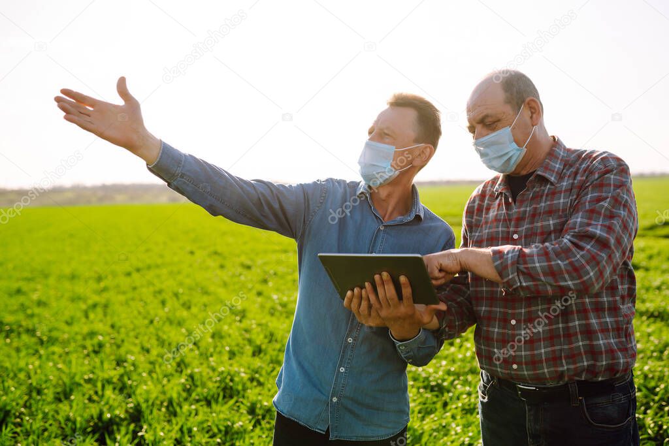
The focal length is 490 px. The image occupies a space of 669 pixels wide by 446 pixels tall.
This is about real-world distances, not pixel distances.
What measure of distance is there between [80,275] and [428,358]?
484 inches

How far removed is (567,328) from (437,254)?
2.25ft

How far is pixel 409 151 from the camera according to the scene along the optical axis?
274 centimetres

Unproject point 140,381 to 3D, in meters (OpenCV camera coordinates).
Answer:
(-2.08, 1.71, 5.32)

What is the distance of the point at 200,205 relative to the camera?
2227mm

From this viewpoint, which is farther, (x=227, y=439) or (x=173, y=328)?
(x=173, y=328)

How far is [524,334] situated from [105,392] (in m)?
4.21

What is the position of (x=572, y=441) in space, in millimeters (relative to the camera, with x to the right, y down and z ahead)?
(1055, 967, 2193)

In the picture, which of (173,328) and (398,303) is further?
(173,328)

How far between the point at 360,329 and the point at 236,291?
812 cm

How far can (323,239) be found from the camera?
2.44 metres

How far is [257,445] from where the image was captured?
4.09 metres

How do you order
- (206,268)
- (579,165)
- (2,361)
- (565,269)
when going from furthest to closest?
(206,268), (2,361), (579,165), (565,269)

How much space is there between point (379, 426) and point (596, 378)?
0.99 metres

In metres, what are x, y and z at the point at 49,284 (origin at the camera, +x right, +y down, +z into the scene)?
(-6.59, 1.42, 11.46)

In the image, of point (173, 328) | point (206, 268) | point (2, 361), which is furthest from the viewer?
point (206, 268)

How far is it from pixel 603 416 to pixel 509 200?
106 cm

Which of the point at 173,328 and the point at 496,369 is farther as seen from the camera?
the point at 173,328

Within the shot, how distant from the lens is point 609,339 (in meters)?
2.16

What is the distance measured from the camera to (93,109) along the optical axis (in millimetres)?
2025

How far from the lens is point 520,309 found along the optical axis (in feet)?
7.65

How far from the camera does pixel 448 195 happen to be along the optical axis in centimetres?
5409

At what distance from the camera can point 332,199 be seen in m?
2.51
